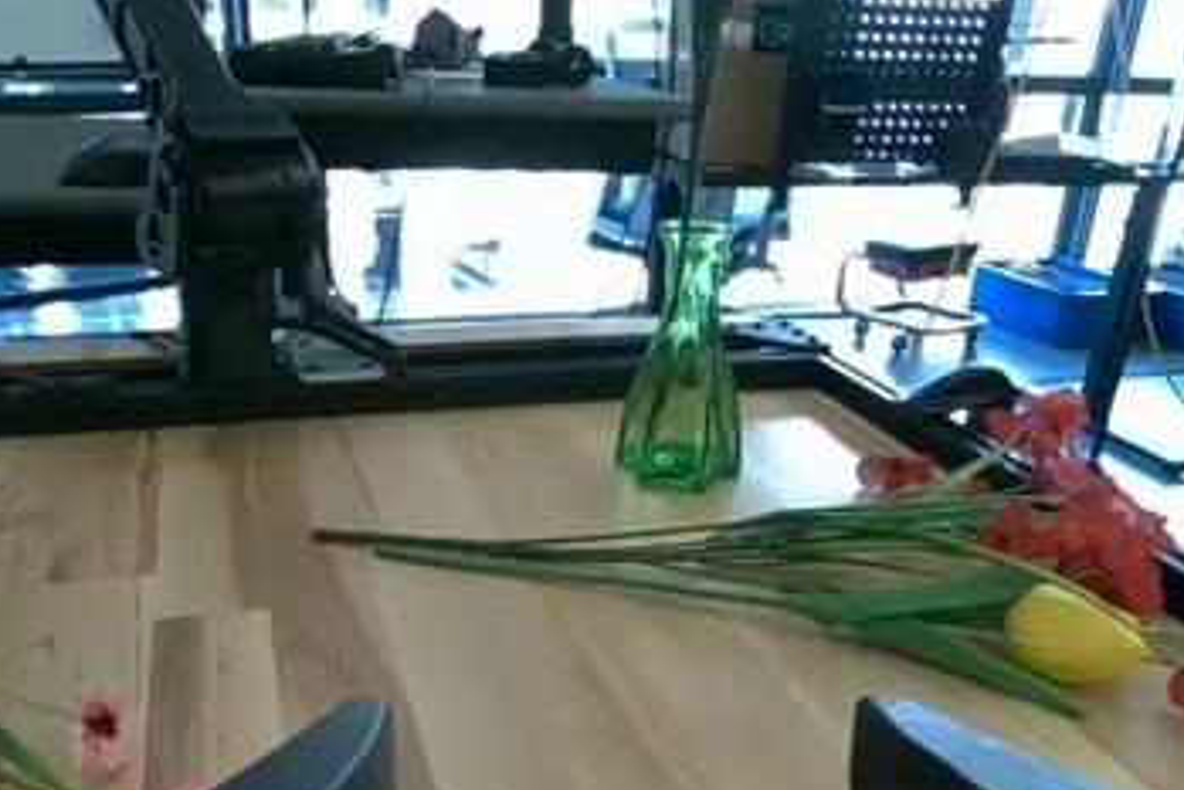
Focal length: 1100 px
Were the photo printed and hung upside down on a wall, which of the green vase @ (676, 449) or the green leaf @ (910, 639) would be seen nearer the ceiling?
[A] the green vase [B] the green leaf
[B] the green leaf
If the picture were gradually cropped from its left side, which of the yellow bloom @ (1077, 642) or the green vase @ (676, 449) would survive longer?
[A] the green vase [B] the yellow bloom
[B] the yellow bloom
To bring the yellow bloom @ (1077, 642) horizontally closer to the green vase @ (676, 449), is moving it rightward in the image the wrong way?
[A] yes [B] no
[A] yes
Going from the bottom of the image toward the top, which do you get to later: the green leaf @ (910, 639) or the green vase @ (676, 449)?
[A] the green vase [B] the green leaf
[A] the green vase
